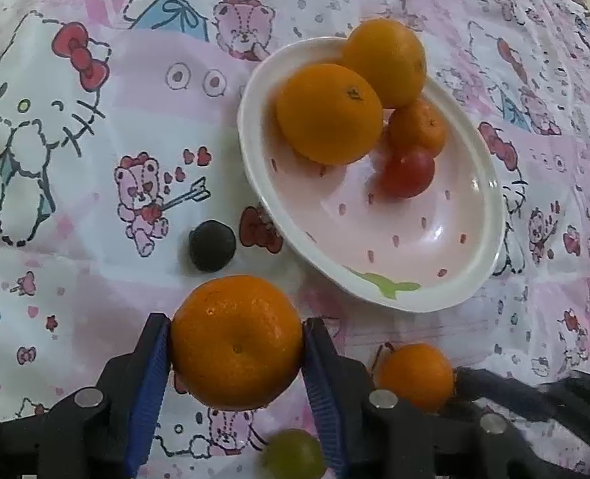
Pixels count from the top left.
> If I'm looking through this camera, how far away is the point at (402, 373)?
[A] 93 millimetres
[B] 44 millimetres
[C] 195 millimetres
[C]
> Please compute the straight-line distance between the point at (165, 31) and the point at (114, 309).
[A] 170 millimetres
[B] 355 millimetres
[A]
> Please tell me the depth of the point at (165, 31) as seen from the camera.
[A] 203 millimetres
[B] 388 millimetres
[A]
